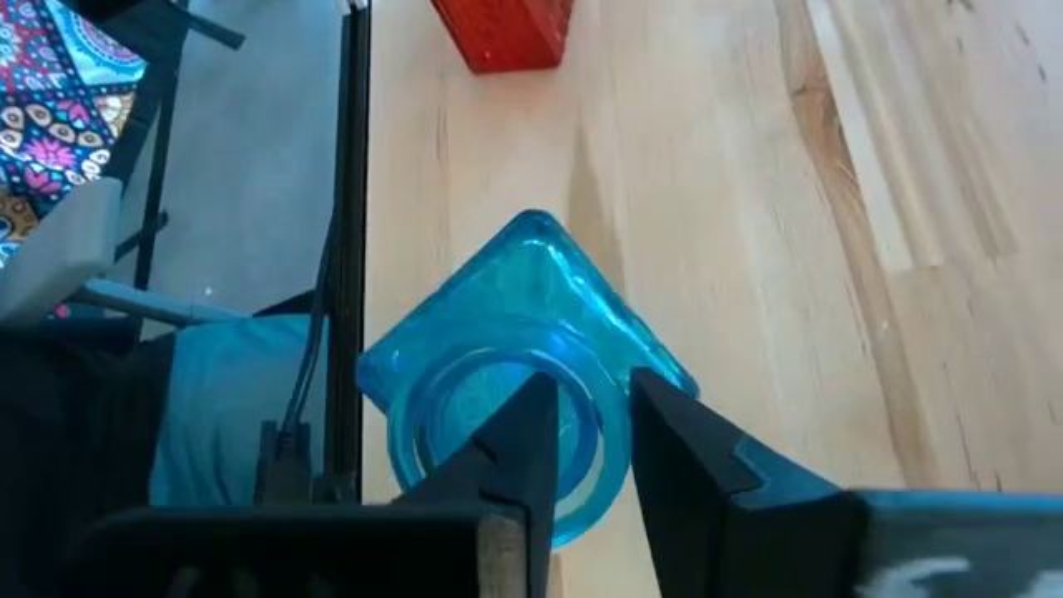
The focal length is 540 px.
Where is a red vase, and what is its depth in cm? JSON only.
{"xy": [507, 32], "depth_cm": 25.4}
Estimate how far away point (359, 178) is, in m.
0.298
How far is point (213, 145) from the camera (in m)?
1.673
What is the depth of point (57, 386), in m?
0.414
